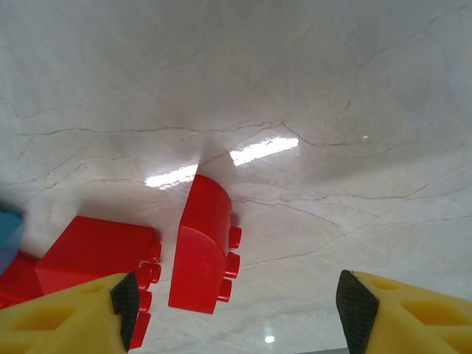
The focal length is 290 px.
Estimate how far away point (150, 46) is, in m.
0.095
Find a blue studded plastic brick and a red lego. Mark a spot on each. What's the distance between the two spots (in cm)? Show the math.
Blue studded plastic brick: pixel (13, 234), depth ≈ 13.1 cm
Red lego: pixel (203, 261), depth ≈ 10.4 cm
Gap across the image ≈ 9.0 cm
Depth gap = 13.1 - 10.4 = 2.7 cm
Distance = √(gap across the image² + depth gap²) = √(9.0² + 2.7²) = 9.4 cm
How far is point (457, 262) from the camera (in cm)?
13.9
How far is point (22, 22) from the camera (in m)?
0.094
